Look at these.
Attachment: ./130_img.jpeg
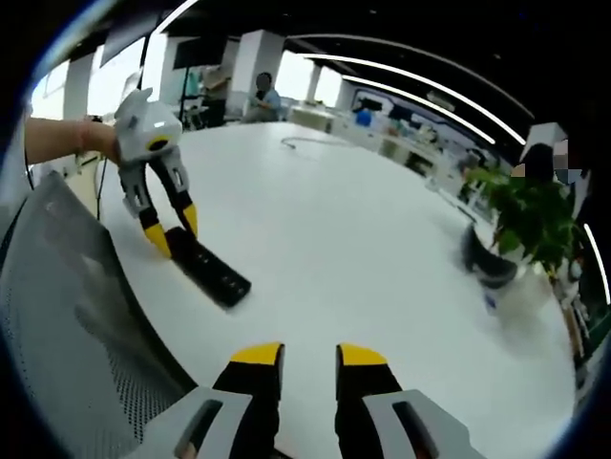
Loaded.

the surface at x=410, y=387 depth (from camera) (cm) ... 16
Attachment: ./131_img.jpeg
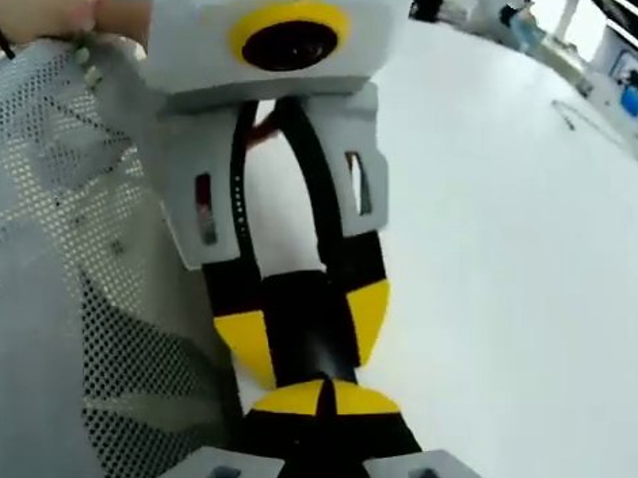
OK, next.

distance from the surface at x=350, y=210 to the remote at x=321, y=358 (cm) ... 7
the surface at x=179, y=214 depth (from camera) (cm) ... 10
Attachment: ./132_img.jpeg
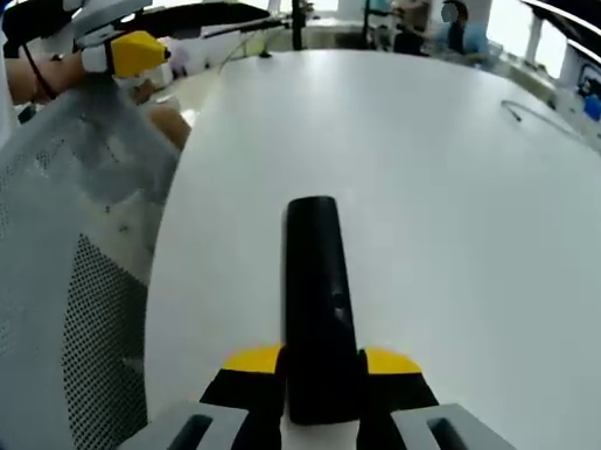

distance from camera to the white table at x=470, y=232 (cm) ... 17
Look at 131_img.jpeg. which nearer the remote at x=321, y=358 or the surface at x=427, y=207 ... remote at x=321, y=358
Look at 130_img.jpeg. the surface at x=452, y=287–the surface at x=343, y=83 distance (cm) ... 639
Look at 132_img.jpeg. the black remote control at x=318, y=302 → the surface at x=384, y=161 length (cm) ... 17
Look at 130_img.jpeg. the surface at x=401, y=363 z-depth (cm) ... 18
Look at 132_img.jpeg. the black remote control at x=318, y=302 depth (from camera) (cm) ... 12
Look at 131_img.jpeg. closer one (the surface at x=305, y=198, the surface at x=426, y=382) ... surface at x=426, y=382
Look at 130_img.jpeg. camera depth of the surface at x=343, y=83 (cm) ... 443
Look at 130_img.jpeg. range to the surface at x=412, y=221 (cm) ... 45
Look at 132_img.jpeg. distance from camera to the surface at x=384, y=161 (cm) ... 24
